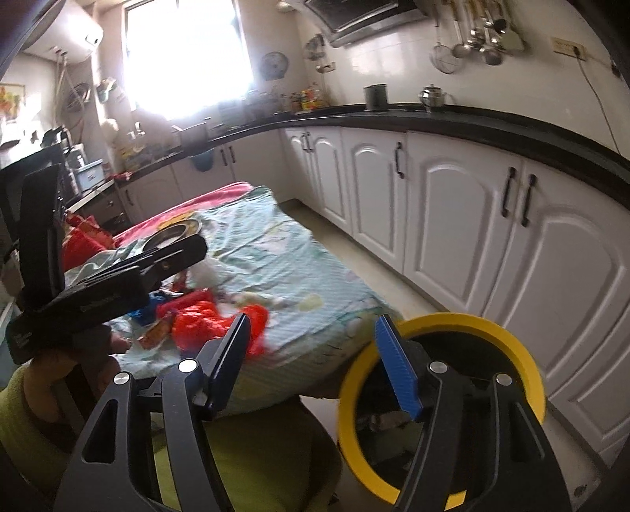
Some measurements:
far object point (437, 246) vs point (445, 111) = point (445, 111)
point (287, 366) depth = 243 mm
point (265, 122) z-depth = 1765 mm
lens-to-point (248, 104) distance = 1781 mm
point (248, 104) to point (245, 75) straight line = 314 mm
